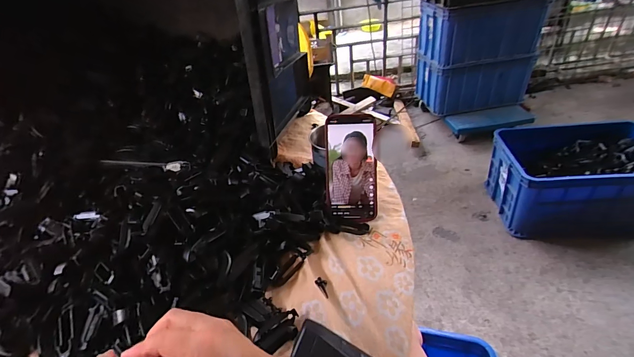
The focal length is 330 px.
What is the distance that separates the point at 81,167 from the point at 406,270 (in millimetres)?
610

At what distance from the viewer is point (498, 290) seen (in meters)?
1.422

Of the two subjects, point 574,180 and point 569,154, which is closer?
point 574,180

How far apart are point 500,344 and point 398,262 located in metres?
0.986

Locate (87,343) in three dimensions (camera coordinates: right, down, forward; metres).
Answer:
(-0.255, 0.183, 0.372)

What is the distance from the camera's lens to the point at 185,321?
0.949 ft

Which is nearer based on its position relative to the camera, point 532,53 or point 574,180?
point 574,180

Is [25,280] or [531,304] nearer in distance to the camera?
[25,280]

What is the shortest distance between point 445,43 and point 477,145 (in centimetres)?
69.8

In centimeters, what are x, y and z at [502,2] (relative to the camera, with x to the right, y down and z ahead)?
(98.3, -93.2, 177.3)

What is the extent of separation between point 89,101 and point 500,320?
57.97 inches

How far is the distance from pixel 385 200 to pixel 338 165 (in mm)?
105

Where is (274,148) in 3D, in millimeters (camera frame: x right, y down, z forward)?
(-76, -53, 593)

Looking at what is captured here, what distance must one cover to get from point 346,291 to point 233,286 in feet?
0.457

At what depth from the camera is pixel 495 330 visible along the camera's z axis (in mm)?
1209

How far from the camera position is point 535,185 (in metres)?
1.527

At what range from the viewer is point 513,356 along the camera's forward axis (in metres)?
1.138

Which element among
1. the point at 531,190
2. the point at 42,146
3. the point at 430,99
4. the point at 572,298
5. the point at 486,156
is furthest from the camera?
the point at 430,99

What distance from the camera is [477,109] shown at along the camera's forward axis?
2165mm

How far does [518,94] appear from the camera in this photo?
2138 mm

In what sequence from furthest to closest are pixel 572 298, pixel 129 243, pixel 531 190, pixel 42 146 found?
pixel 531 190 → pixel 572 298 → pixel 42 146 → pixel 129 243

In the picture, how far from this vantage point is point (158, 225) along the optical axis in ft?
1.431

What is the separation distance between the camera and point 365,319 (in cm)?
38.9
